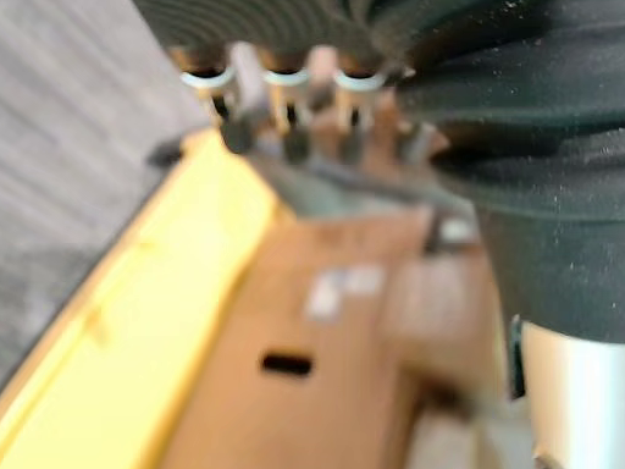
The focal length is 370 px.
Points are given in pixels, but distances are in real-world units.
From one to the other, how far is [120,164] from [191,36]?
0.58 metres

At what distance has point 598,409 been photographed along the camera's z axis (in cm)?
9.3

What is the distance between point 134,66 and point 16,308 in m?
0.42

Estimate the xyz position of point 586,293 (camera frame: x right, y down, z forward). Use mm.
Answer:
(46, 10, 62)

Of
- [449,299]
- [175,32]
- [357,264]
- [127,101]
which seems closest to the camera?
[175,32]

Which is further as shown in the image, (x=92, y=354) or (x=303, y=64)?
(x=92, y=354)

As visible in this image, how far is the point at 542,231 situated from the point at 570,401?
0.06 meters

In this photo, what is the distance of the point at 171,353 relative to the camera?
17.39 inches

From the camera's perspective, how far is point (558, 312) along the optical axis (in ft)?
0.22

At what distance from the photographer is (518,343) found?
9.1 centimetres

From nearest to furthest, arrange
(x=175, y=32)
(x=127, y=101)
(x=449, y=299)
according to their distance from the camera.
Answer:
(x=175, y=32)
(x=449, y=299)
(x=127, y=101)

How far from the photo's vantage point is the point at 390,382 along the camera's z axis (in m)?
0.34

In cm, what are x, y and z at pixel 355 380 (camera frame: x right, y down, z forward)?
(4.2, 13.8, 35.0)

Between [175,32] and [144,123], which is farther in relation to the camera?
[144,123]

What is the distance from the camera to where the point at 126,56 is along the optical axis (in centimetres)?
61.3

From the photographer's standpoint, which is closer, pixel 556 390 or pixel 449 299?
pixel 556 390

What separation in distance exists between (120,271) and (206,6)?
39.3 cm

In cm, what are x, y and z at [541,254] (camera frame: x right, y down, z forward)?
(4.1, 0.4, 6.6)

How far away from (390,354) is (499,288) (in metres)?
0.29

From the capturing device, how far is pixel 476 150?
6.6cm

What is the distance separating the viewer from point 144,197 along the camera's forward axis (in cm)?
62.0

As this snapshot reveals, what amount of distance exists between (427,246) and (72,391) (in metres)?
0.39

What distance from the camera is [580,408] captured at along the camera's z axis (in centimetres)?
9.5
